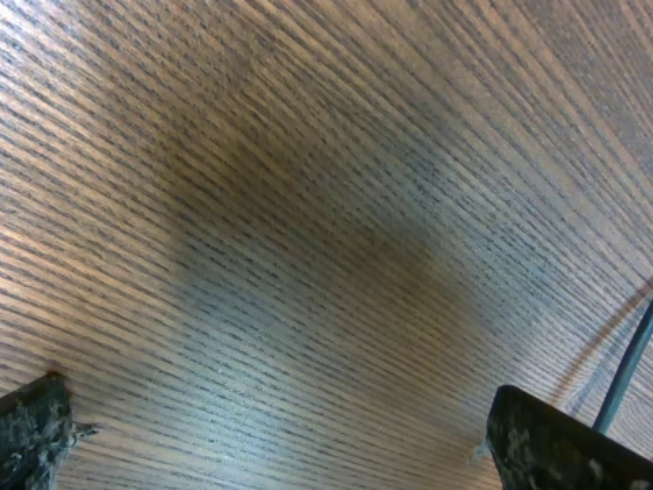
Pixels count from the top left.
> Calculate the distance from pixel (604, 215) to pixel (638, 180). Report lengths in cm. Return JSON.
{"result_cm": 1.2}
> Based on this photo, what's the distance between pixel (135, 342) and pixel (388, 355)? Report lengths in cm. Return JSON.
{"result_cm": 6.7}
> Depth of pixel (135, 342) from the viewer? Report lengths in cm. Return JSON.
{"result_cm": 9.3}
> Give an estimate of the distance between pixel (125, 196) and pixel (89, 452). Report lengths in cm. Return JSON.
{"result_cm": 6.9}
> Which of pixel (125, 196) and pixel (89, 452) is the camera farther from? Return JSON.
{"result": "pixel (89, 452)"}
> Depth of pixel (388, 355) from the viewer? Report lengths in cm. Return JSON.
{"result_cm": 12.3}
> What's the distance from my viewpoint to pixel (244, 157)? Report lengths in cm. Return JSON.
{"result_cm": 8.2}
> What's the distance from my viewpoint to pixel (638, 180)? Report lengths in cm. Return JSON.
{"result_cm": 12.4}
